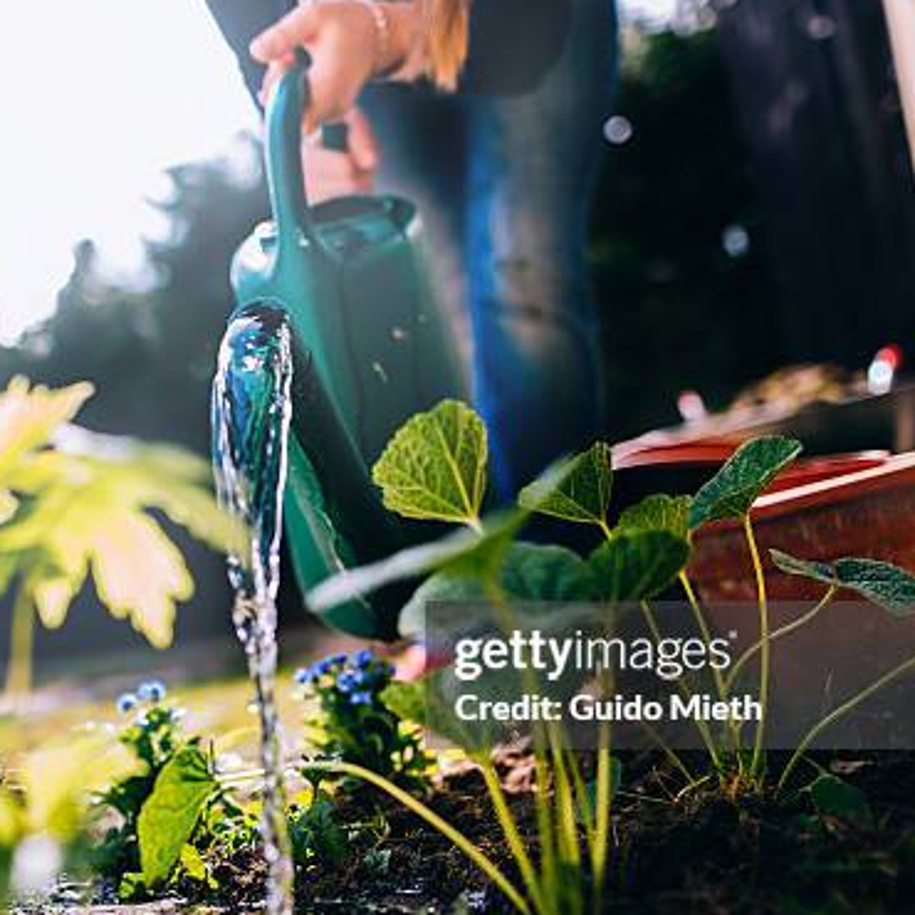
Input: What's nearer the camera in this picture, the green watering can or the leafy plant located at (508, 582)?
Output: leafy plant
